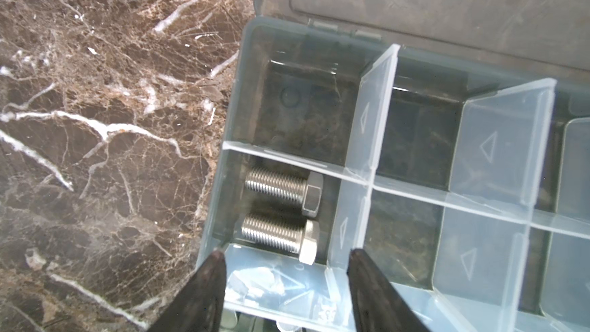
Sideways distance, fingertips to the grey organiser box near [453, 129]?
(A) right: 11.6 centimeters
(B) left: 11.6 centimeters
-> (A) right: 11.6 centimeters
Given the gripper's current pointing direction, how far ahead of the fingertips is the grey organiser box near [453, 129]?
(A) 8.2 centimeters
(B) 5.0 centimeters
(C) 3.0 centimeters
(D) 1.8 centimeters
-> (A) 8.2 centimeters
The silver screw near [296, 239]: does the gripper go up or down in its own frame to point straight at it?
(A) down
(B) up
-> (A) down
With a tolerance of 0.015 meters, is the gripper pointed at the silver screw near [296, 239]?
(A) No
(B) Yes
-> (A) No
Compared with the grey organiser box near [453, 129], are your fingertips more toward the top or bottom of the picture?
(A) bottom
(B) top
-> (A) bottom
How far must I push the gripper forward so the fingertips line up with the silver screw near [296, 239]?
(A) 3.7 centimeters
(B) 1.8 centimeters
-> (A) 3.7 centimeters
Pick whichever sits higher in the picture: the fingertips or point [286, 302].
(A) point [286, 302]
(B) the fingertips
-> (B) the fingertips
